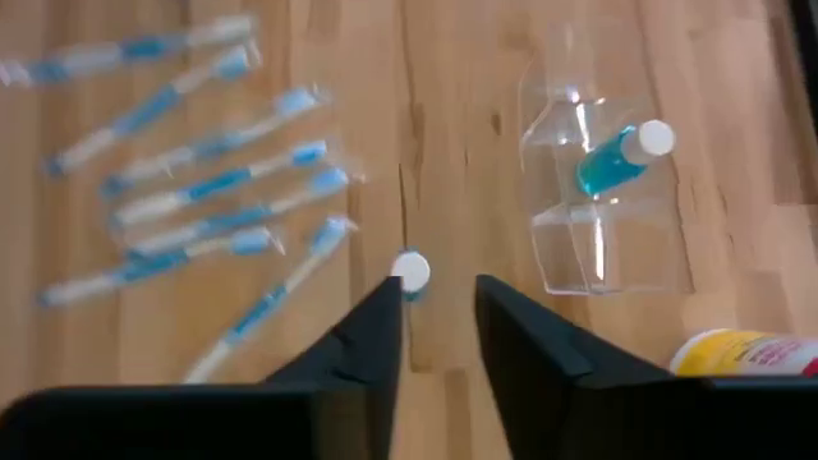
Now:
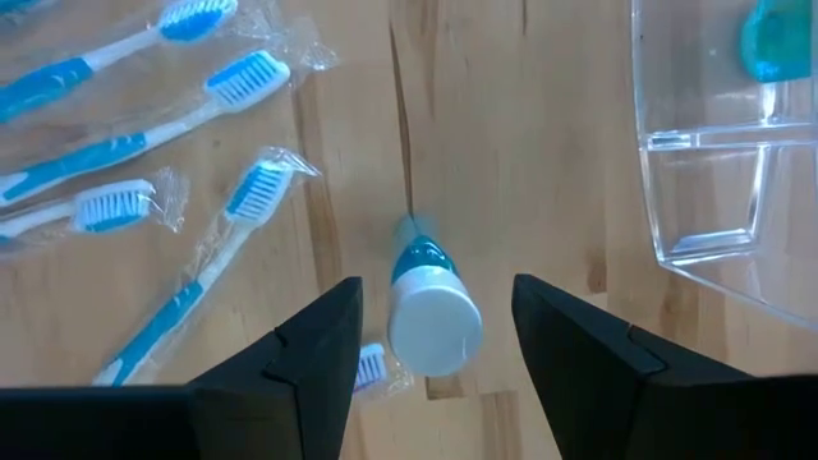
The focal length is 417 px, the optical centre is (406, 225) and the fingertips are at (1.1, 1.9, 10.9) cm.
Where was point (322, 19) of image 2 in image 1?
[366, 158]
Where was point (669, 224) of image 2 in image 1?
[549, 268]
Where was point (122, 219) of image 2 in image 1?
[254, 248]
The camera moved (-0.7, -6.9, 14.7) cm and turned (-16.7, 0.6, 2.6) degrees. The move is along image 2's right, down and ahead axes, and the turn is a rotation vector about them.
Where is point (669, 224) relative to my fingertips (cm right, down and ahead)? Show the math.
Match in image 1: (549, 268)
Lens distortion: small
Without the rotation = (549, 268) rotated by (16.7, -0.6, -2.6) degrees = (545, 139)
Shift in x = 545 - 669 = -124 px
Pixels from centre = 545 - 406 = 139 px
Depth = (focal length × move right - pixels from centre × move ahead) / shift = (417 × (-0.7) - 139 × 14.7) / (-124) = (-291.9 - 2043.3) / (-124) = -2335.2 / (-124) = 18.8 cm
Right of the camera ≈ 12.0 cm
Down from the camera ≈ -0.1 cm
Offset = (right, down, depth) - fingertips = (12.0, -0.1, 18.8) - (1.1, 1.9, 10.9) = (10.9, -2.0, 7.9) cm
Would closing now pinch that exact spot? no
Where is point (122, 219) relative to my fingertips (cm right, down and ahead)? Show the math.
Match in image 1: (254, 248)
Lens distortion: small
Without the rotation = (254, 248) rotated by (16.7, -0.6, -2.6) degrees = (244, 132)
Shift in x = 244 - 122 = 122 px
Pixels from centre = 244 - 406 = -162 px
Depth = (focal length × move right - pixels from centre × move ahead) / shift = (417 × (-0.7) - (-162) × 14.7) / 122 = (-291.9 - (-2381.4)) / 122 = 2089.5 / 122 = 17.1 cm
Right of the camera ≈ -11.8 cm
Down from the camera ≈ -0.3 cm
Offset = (right, down, depth) - fingertips = (-11.8, -0.3, 17.1) - (1.1, 1.9, 10.9) = (-12.9, -2.2, 6.2) cm
Would closing now pinch that exact spot? no
